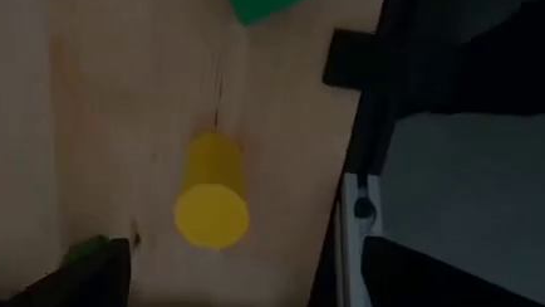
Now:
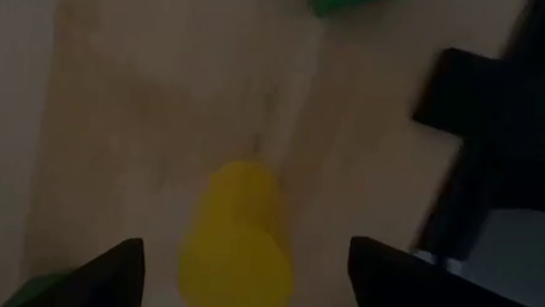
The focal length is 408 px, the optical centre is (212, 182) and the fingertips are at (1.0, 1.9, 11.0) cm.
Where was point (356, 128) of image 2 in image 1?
[285, 96]
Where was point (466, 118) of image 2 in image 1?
[359, 78]
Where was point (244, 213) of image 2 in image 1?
[212, 176]
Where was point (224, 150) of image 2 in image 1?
[192, 128]
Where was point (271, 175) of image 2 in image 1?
[230, 140]
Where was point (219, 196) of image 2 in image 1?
[194, 166]
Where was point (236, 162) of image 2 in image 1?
[203, 137]
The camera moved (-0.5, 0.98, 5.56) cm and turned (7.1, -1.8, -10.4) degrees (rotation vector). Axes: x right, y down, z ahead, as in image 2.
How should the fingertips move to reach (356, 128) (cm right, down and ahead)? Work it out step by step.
Match in image 1: (285, 96)
Lens distortion: small
With the camera's turn undone = (285, 96) rotated by (-7.1, 1.8, 10.4) degrees = (307, 163)
Parallax in x = 307 - 356 = -49 px
Pixels from centre = 307 - 212 = 95 px
Depth = (focal length * move right - pixels from centre * move ahead) / parallax = (408 * (-0.5) - 95 * 5.56) / (-49) = (-204 - 528.2) / (-49) = -732.2 / (-49) = 14.9 cm
Right of the camera = (x - centre x) * depth / focal length = (356 - 212) * 14.9 / 408 = 5.3 cm
Down from the camera = (y - centre y) * depth / focal length = (128 - 182) * 14.9 / 408 = -2.0 cm
From the fingertips = (right, down, depth) - fingertips = (5.3, -2.0, 14.9) - (1.0, 1.9, 11.0) = (4.3, -3.9, 3.9) cm
Would closing now pinch that exact spot? no
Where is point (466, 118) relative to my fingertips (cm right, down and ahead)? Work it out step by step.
Match in image 1: (359, 78)
Lens distortion: small
With the camera's turn undone = (359, 78) rotated by (-7.1, 1.8, 10.4) degrees = (382, 158)
Parallax in x = 382 - 466 = -84 px
Pixels from centre = 382 - 212 = 170 px
Depth = (focal length * move right - pixels from centre * move ahead) / parallax = (408 * (-0.5) - 170 * 5.56) / (-84) = (-204 - 945.2) / (-84) = -1149.2 / (-84) = 13.7 cm
Right of the camera = (x - centre x) * depth / focal length = (466 - 212) * 13.7 / 408 = 8.5 cm
Down from the camera = (y - centre y) * depth / focal length = (118 - 182) * 13.7 / 408 = -2.1 cm
From the fingertips = (right, down, depth) - fingertips = (8.5, -2.1, 13.7) - (1.0, 1.9, 11.0) = (7.5, -4.0, 2.7) cm
Would closing now pinch that exact spot? no
